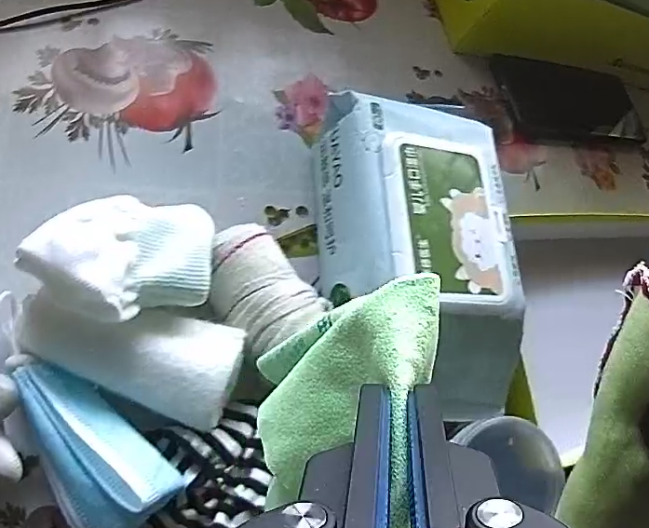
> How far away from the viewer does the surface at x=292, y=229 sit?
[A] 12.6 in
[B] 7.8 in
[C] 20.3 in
[A] 12.6 in
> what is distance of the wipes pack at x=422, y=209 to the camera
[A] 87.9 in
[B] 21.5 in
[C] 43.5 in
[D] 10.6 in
[D] 10.6 in
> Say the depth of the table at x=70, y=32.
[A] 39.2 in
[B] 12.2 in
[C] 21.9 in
[B] 12.2 in
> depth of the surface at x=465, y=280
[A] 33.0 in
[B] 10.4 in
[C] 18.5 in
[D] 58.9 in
[B] 10.4 in
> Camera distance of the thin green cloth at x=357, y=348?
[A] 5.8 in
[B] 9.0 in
[A] 5.8 in
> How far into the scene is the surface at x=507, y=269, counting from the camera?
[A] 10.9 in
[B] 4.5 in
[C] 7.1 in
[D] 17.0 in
[A] 10.9 in
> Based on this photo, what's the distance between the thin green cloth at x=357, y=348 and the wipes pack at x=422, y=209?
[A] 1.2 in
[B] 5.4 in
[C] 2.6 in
[B] 5.4 in
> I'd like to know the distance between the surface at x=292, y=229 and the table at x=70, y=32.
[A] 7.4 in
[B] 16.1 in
[A] 7.4 in
